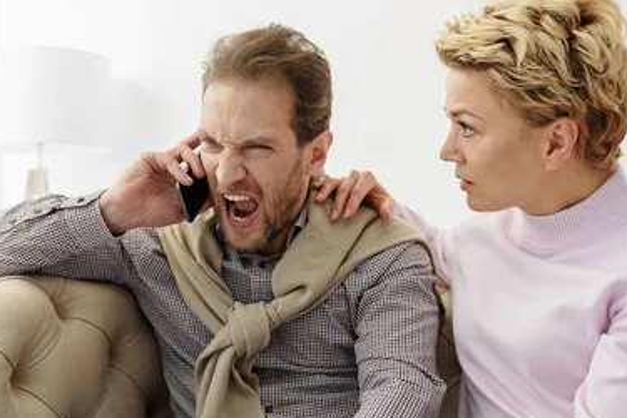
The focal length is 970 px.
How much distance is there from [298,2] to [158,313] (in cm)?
168

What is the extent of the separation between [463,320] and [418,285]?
10cm

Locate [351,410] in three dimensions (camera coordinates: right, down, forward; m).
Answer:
(0.06, 0.32, 1.56)

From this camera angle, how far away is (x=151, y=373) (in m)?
1.69

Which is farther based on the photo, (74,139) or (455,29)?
(74,139)

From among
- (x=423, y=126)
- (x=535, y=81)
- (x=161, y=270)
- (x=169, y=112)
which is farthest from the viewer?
(x=169, y=112)

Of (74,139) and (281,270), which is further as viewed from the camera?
(74,139)

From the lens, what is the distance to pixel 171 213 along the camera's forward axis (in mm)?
1671

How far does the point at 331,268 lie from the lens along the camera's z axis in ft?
5.10

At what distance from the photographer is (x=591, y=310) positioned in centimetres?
133

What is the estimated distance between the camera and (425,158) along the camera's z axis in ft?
9.22

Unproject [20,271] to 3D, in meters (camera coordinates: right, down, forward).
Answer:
(-0.49, 0.11, 1.61)

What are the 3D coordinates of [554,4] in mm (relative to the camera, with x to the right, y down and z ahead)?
(337, -287, 1405)

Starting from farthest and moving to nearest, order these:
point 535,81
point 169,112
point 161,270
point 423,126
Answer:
point 169,112
point 423,126
point 161,270
point 535,81

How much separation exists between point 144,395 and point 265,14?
5.86ft

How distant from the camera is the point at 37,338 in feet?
5.06

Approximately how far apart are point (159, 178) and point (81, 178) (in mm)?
2178

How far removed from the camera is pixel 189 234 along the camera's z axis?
1.65 meters

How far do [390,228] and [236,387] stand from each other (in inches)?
14.4

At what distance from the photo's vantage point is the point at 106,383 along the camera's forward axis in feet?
5.32

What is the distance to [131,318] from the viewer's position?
65.7 inches

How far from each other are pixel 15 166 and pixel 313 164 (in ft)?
8.01
